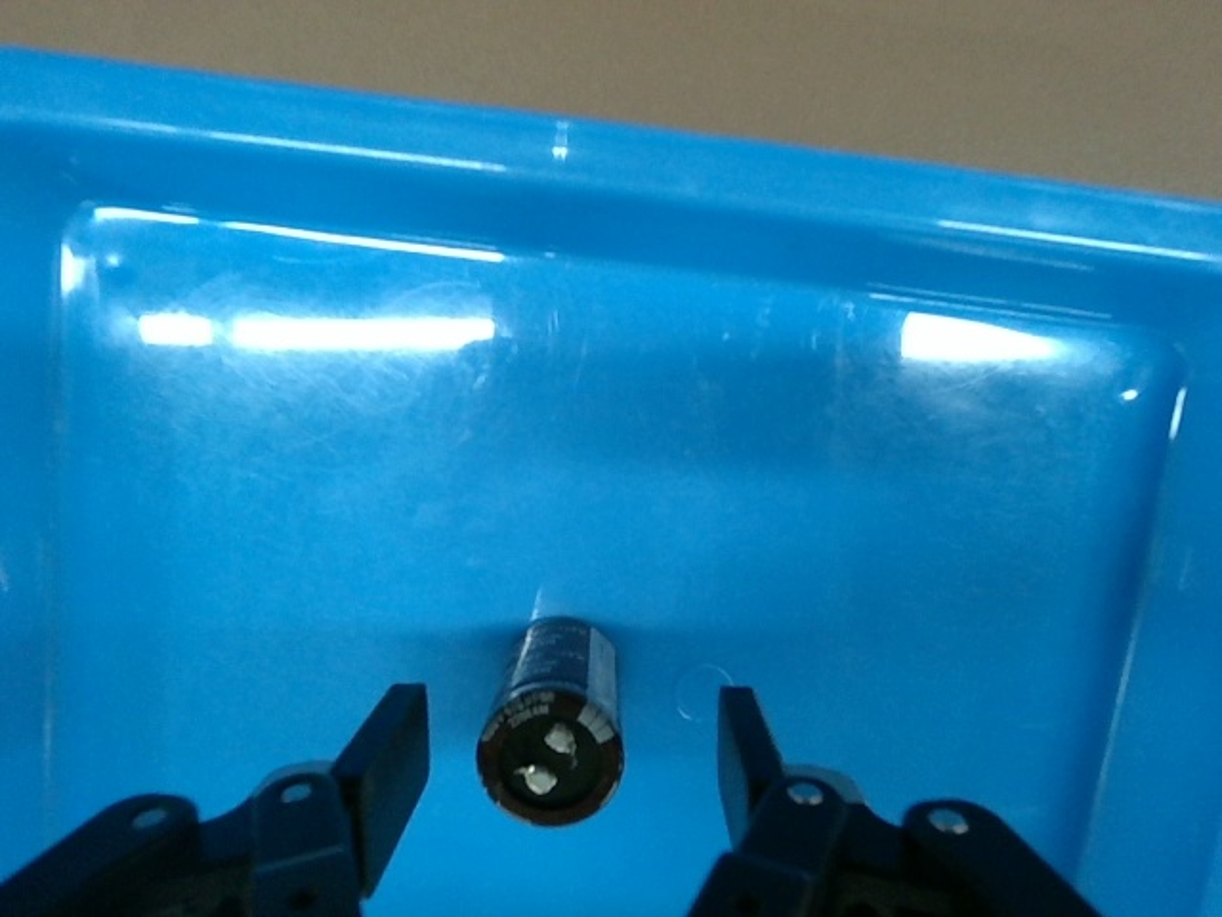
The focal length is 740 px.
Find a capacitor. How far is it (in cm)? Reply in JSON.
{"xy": [548, 755], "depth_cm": 14.8}
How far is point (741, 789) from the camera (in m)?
0.129
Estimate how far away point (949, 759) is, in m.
0.204
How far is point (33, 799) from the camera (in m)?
0.192
